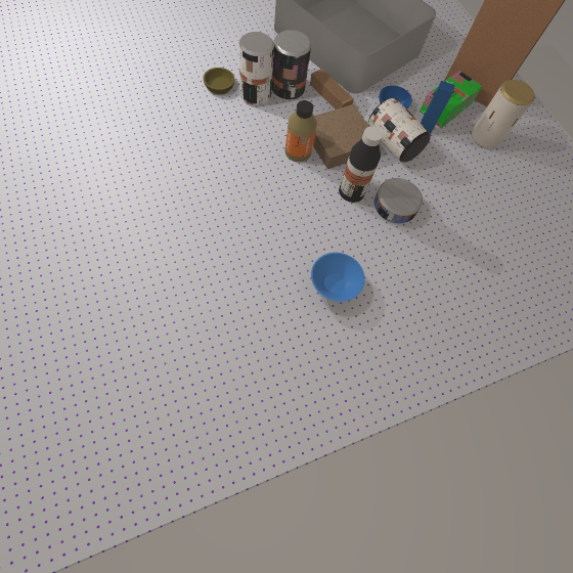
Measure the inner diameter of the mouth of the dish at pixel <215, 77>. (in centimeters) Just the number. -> 5.9
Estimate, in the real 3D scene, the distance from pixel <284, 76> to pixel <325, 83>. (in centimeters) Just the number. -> 9.8
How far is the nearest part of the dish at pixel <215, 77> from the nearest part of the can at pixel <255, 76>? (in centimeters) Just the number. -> 1.5
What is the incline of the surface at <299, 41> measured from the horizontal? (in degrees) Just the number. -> 0
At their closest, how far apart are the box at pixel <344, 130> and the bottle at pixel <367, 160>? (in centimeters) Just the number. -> 3.9
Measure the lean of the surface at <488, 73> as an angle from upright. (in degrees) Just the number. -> 0
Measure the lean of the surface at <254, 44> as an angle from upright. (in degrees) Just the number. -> 90
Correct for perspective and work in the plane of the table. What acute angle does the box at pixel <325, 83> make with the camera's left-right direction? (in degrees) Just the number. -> 53
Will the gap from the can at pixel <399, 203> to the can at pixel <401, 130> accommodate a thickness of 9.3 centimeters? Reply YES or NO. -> NO
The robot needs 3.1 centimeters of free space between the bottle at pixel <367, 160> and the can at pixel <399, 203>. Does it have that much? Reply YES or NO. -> NO
